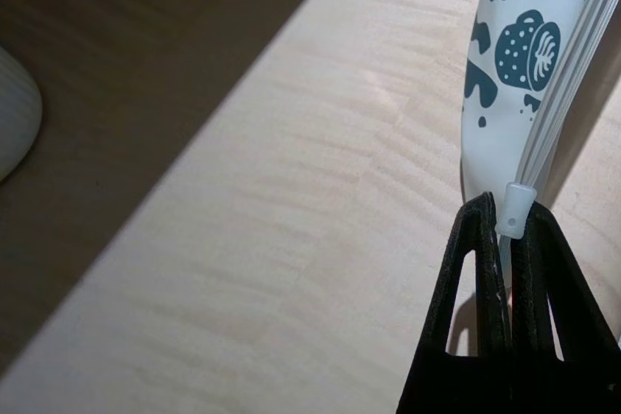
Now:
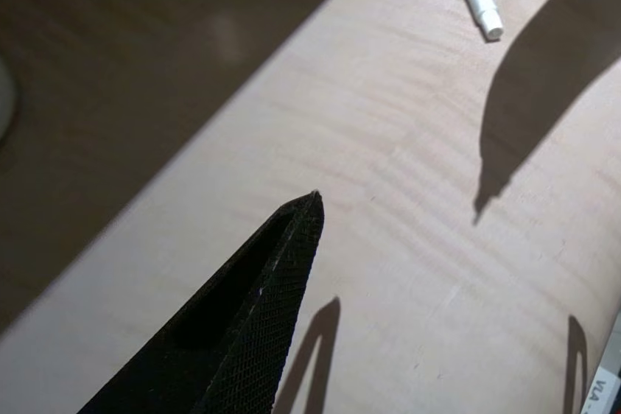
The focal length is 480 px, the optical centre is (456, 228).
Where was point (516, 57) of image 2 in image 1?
hidden
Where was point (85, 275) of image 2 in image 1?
[115, 262]
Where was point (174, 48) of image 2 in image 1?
[182, 43]
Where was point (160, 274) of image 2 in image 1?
[182, 257]
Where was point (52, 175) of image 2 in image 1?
[80, 173]
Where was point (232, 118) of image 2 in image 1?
[239, 103]
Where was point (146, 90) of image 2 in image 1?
[158, 85]
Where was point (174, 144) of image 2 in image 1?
[186, 134]
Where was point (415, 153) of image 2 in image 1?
[419, 119]
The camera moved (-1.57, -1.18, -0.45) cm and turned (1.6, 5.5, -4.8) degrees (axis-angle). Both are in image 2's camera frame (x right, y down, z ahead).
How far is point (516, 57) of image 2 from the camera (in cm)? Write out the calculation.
Same point in image 1: hidden, so can't triangulate
Depth: about 26.6 cm
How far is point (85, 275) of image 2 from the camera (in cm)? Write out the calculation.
Same point in image 1: (115, 262)
Lens distortion: small
Corrected for the turn = (115, 262) rotated by (-1.6, -5.5, 4.8) degrees = (37, 246)
Disparity in x = 37 - 85 = -48 px
Pixels from centre = 37 - 456 = -419 px
Depth = (focal length * move right - pixels from centre * move ahead) / disparity = (480 * (-1.57) - (-419) * (-0.45)) / (-48) = (-753.6 - 188.55) / (-48) = -942.15 / (-48) = 19.6 cm
